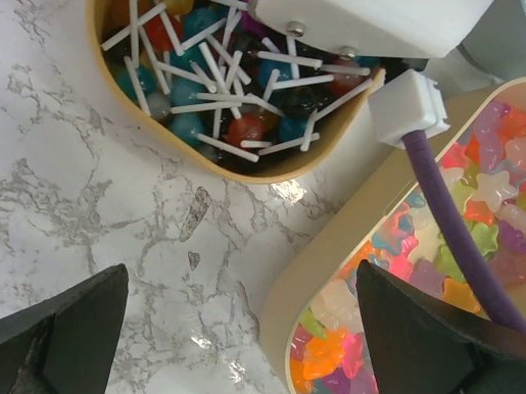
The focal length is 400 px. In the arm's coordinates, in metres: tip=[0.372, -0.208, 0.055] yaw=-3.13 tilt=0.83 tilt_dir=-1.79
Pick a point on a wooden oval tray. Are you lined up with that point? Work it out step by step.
Wooden oval tray: at (258, 178)
Where the gripper would land if lowered straight down: (218, 255)
Error right in the picture ≈ 0.010 m
Error up in the picture ≈ 0.036 m
Picture right, in the arm's axes = (cos(yaw), sin(yaw)) = (cos(-3.13), sin(-3.13)) = (-1.000, -0.012)
Picture up, in the arm's axes = (-sin(yaw), cos(yaw)) = (0.012, -1.000)
Move = error right × picture right + error up × picture up = 0.010 × (-1.000, -0.012) + 0.036 × (0.012, -1.000) = (-0.010, -0.036) m
Target = tip + move = (0.372, -0.208) + (-0.010, -0.036) = (0.362, -0.244) m
Length of the move = √((-0.010)² + (-0.036)²) = 0.037 m
Lined up (within 0.02 m)? 0.037 ≥ 0.02, so no
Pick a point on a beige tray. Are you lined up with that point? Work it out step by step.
Beige tray: at (289, 304)
Where the gripper would land if lowered straight down: (218, 255)
Error right in the picture ≈ 0.025 m
Error up in the picture ≈ -0.016 m
Picture right, in the arm's axes = (cos(yaw), sin(yaw)) = (cos(-3.13), sin(-3.13)) = (-1.000, -0.012)
Picture up, in the arm's axes = (-sin(yaw), cos(yaw)) = (0.012, -1.000)
Move = error right × picture right + error up × picture up = 0.025 × (-1.000, -0.012) + (-0.016) × (0.012, -1.000) = (-0.025, 0.016) m
Target = tip + move = (0.372, -0.208) + (-0.025, 0.016) = (0.347, -0.192) m
Length of the move = √((-0.025)² + 0.016²) = 0.030 m
Lined up (within 0.02 m)? 0.030 ≥ 0.02, so no
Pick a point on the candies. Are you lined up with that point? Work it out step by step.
Candies: at (515, 187)
Where the gripper would land if lowered straight down: (218, 255)
Error right in the picture ≈ 0.156 m
Error up in the picture ≈ 0.033 m
Picture right, in the arm's axes = (cos(yaw), sin(yaw)) = (cos(-3.13), sin(-3.13)) = (-1.000, -0.012)
Picture up, in the arm's axes = (-sin(yaw), cos(yaw)) = (0.012, -1.000)
Move = error right × picture right + error up × picture up = 0.156 × (-1.000, -0.012) + 0.033 × (0.012, -1.000) = (-0.156, -0.035) m
Target = tip + move = (0.372, -0.208) + (-0.156, -0.035) = (0.216, -0.243) m
Length of the move = √((-0.156)² + (-0.035)²) = 0.160 m
Lined up (within 0.02 m)? 0.160 ≥ 0.02, so no
